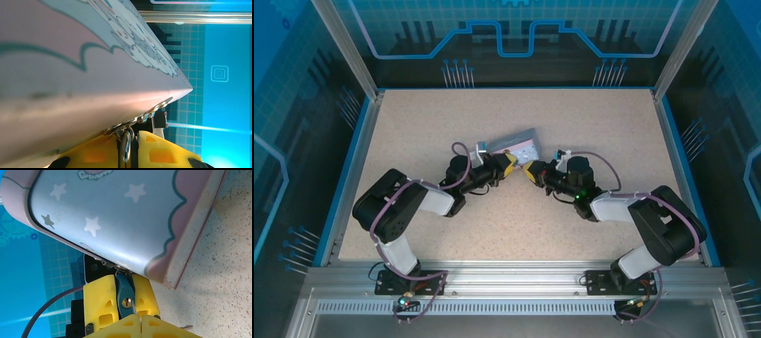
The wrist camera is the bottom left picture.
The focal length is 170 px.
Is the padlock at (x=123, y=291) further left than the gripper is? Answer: Yes.
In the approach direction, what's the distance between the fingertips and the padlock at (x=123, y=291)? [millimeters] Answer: 24mm or so.
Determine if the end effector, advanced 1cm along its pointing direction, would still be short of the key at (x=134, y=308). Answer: Yes.
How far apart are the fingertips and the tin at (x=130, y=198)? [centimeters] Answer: approx 6.7cm
